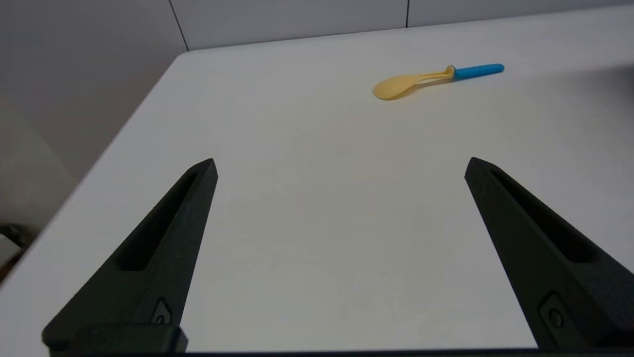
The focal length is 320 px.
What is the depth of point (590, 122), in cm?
32.9
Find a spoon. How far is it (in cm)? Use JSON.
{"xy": [399, 83], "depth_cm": 41.3}
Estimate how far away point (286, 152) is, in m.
0.346
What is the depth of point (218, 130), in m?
0.394
